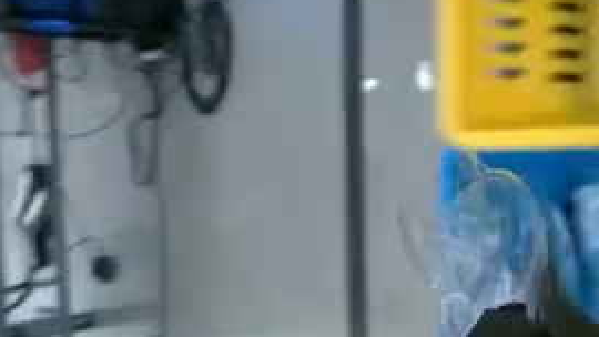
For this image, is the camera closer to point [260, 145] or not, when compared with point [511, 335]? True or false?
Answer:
false
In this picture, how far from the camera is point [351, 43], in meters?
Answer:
1.64 m
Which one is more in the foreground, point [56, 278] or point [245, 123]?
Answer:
point [245, 123]
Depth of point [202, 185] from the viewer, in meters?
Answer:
2.25 m
